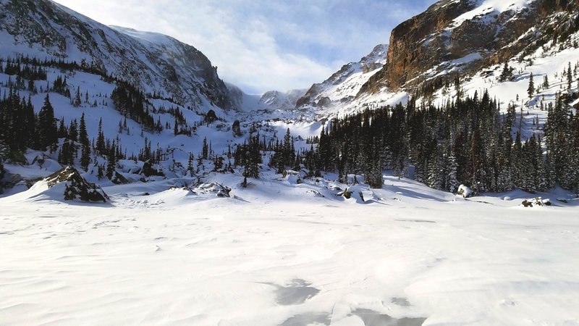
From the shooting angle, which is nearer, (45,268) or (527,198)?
(45,268)

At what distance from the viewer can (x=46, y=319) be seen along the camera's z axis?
3223mm

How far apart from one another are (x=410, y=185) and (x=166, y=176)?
51.0m

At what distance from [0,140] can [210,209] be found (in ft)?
170

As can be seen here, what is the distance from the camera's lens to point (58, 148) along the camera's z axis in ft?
220

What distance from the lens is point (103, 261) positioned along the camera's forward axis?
6023mm

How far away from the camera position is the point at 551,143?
76.2m

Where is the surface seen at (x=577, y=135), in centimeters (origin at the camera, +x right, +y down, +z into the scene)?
(6614, -624, 6675)

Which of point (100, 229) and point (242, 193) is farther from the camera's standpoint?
point (242, 193)

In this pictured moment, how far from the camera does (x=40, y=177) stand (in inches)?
1537

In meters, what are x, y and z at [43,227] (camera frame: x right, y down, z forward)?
(-8.81, 2.29, 10.38)

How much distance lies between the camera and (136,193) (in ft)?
107

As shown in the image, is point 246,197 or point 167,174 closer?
point 246,197

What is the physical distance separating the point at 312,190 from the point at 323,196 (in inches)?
81.3

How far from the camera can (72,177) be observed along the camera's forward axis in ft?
73.5

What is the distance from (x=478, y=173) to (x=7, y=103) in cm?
12180

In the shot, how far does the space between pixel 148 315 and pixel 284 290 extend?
77.5 inches

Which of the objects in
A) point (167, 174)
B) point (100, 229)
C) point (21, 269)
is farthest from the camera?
point (167, 174)

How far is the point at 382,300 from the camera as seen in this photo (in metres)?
4.15

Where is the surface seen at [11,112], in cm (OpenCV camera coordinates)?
(-6769, -1227, 7081)

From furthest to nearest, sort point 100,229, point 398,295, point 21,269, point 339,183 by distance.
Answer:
point 339,183 → point 100,229 → point 21,269 → point 398,295

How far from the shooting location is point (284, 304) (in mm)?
4051

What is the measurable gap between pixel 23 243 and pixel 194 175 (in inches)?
2320
